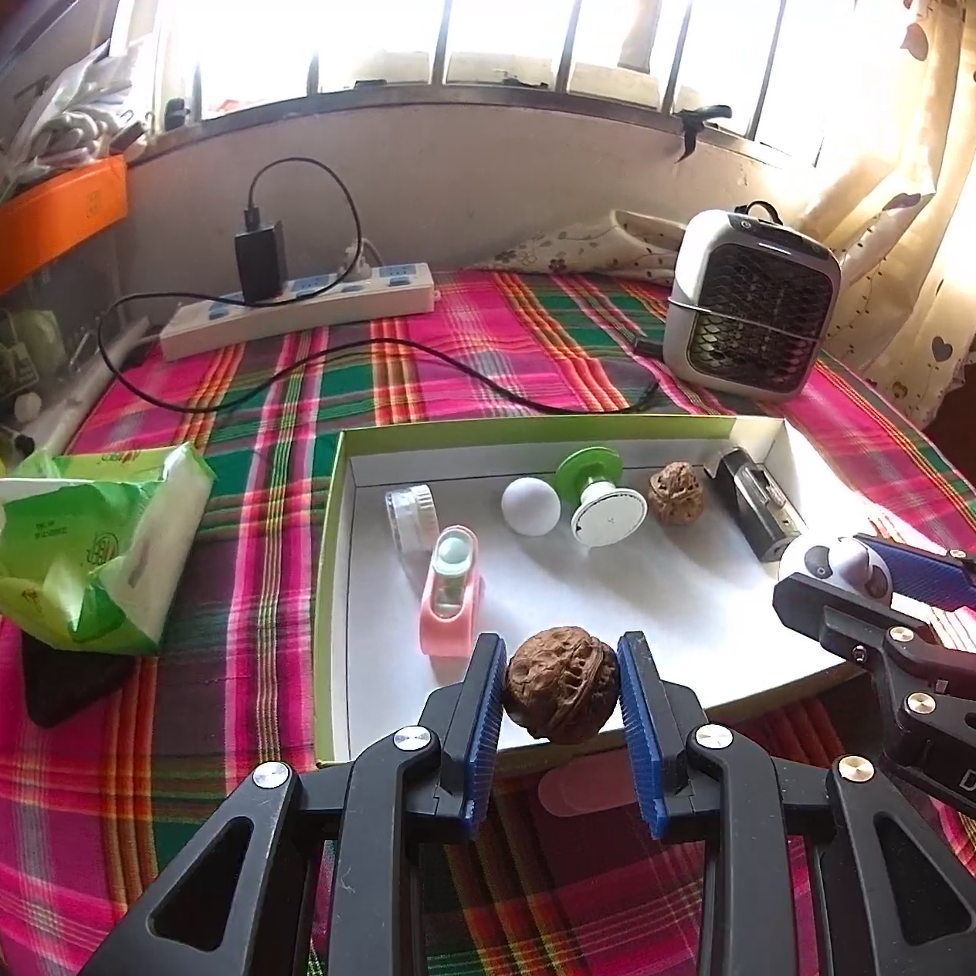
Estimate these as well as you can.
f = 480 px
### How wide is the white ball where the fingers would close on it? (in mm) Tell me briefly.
That'd be about 26 millimeters.

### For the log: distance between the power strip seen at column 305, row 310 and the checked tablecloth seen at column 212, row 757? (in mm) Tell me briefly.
roughly 338 millimeters

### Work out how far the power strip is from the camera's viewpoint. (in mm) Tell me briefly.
322 millimeters.

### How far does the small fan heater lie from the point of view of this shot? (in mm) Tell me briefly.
Maybe 278 millimeters.

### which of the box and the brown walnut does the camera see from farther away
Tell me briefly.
It's the box.

